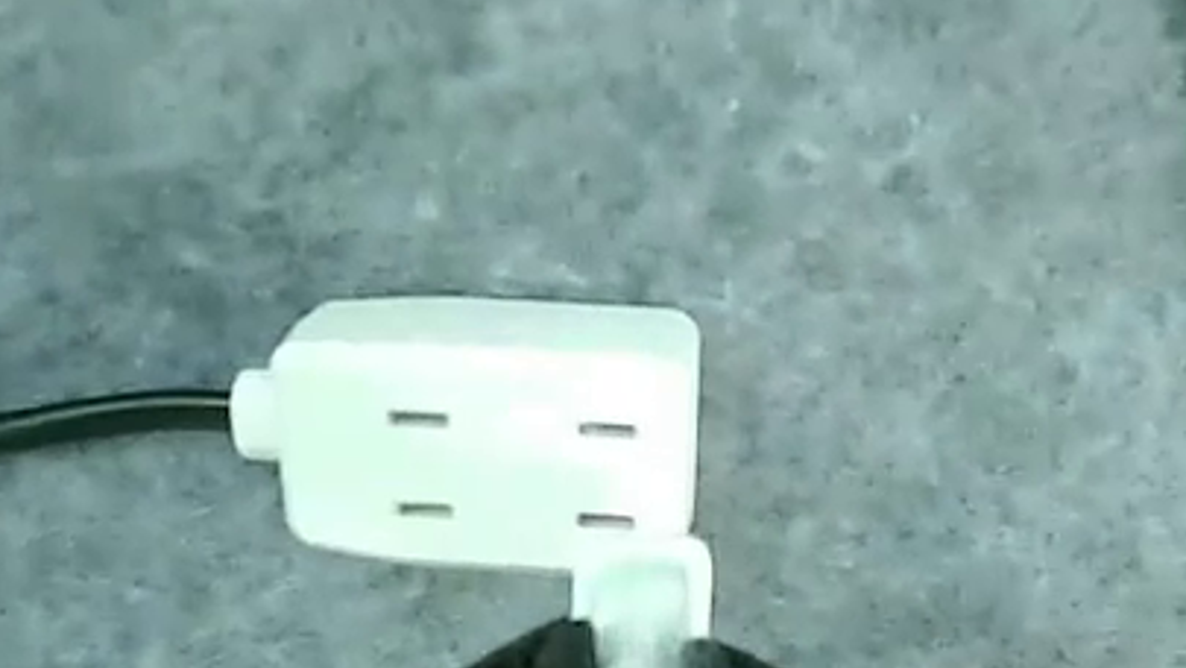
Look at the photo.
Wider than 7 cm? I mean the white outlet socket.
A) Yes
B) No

B

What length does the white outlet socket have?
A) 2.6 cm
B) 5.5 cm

B

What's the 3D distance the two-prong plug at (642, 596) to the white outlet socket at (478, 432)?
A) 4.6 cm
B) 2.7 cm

B

